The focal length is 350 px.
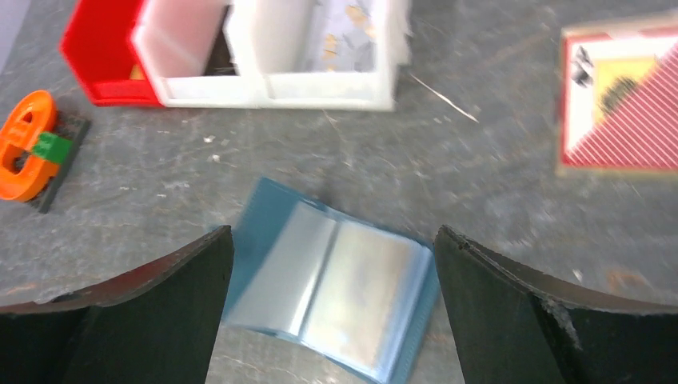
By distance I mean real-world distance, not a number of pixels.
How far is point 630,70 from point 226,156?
31.8cm

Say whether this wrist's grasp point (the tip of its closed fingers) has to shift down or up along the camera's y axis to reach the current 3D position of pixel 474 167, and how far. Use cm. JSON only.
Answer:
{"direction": "up", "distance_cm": 3.5}

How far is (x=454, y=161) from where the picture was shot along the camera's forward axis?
255 mm

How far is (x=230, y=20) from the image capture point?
0.881 feet

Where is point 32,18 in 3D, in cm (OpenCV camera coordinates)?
(-52.2, -30.0, 58.9)

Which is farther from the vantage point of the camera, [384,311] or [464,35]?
[464,35]

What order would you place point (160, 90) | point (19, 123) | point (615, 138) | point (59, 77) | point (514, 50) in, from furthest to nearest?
point (59, 77), point (19, 123), point (160, 90), point (514, 50), point (615, 138)

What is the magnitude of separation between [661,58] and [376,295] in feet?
0.741

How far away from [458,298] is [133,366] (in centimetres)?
9.8

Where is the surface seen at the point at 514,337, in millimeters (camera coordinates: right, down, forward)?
(43, 35, 82)

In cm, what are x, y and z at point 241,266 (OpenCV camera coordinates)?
(-6.2, 4.7, 22.3)

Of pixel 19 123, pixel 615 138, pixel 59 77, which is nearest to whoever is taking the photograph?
pixel 615 138

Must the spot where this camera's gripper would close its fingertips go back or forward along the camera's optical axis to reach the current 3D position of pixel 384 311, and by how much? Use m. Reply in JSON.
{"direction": "forward", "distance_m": 0.085}

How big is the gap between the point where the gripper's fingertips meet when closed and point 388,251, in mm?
107

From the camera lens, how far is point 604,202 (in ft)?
0.698

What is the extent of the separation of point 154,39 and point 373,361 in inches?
13.18

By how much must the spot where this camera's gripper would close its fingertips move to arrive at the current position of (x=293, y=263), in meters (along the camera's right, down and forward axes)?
(-0.030, 0.034, 0.099)

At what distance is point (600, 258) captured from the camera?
20.6 centimetres

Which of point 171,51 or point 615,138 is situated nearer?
point 615,138

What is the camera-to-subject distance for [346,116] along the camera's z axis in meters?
0.299

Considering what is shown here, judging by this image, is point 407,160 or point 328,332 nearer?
point 328,332

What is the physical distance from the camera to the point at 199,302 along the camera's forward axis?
0.361 feet

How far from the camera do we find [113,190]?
0.391 m

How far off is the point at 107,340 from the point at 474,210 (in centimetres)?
22.4

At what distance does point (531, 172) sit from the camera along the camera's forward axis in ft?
0.764

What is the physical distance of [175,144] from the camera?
371mm

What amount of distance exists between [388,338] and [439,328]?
0.034m
